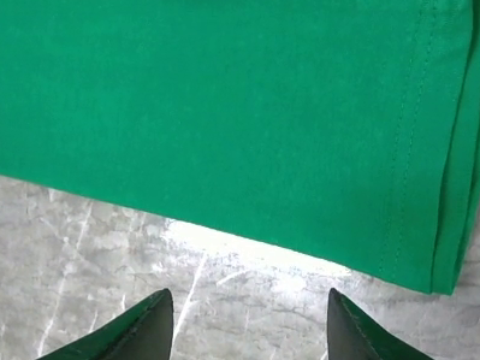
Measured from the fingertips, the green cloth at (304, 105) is 9 cm away.
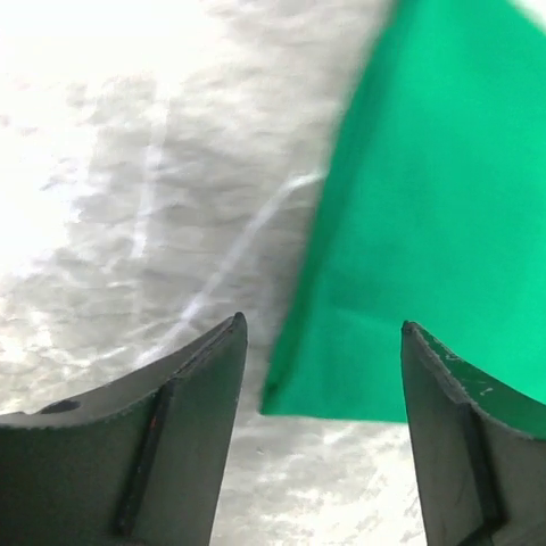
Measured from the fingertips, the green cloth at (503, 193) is 15 cm away.
